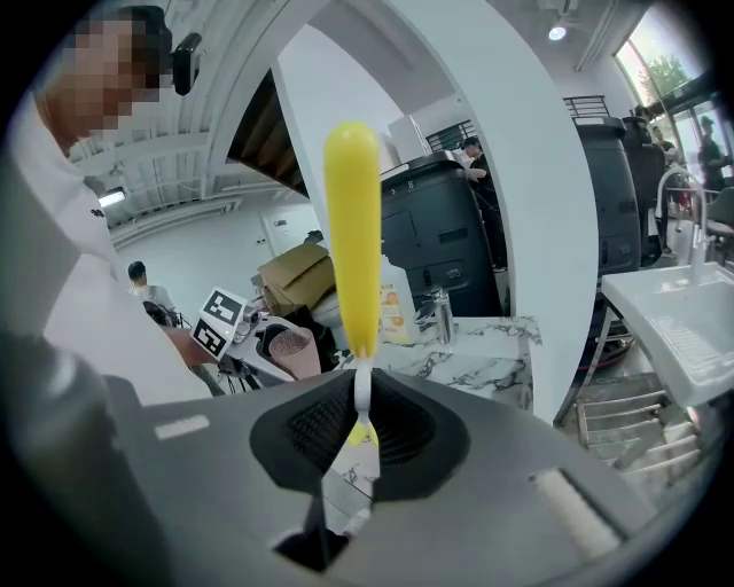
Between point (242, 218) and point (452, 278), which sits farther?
point (242, 218)

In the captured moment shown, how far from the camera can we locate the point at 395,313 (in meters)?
0.471

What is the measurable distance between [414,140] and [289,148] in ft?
5.195

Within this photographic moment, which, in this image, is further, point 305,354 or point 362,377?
point 305,354

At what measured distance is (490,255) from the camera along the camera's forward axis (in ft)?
2.185

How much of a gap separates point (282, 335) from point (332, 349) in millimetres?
1076

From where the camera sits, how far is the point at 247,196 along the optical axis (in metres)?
2.869

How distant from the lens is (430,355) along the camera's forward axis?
1.457ft

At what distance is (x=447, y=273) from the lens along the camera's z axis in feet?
2.308

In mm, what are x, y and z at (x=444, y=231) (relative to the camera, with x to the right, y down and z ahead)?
(310, -233, 650)

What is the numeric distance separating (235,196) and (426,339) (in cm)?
365.5

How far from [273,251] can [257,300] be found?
2.382m

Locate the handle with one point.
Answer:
[352, 229]

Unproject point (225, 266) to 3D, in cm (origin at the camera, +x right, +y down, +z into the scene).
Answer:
(-259.0, -39.9, 263.0)

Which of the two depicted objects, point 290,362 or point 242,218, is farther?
point 242,218

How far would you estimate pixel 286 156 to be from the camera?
6.184 ft

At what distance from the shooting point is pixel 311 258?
1.352 meters

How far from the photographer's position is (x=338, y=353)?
122.9 cm
